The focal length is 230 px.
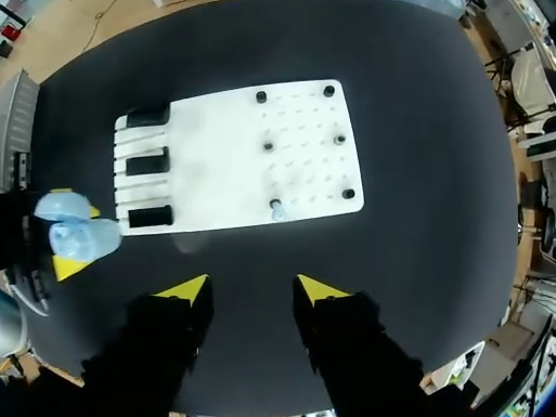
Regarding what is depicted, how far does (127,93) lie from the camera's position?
9.50 inches

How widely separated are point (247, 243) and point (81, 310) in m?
0.312

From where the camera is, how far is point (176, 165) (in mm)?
240

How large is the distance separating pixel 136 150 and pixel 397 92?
34.8 cm

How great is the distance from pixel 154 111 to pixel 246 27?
176 mm

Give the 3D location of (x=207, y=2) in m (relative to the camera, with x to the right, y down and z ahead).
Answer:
(-0.106, -0.328, 0.241)

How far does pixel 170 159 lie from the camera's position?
0.784 ft

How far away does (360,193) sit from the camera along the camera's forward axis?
247mm

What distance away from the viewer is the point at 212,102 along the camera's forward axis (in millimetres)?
239

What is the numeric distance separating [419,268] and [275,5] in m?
0.427

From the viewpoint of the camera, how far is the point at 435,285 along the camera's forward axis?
10.16 inches

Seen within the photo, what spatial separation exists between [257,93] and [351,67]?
13.5 centimetres

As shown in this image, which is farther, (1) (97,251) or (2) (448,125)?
(2) (448,125)

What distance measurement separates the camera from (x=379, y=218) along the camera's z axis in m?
0.254

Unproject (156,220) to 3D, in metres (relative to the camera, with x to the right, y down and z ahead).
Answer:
(-0.127, 0.014, 0.218)

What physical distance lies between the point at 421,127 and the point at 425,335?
0.306m

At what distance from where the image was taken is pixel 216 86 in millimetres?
245

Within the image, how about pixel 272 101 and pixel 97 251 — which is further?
pixel 272 101

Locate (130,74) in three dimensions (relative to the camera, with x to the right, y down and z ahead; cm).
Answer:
(-21.3, -19.5, 24.0)

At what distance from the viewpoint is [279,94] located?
0.792ft
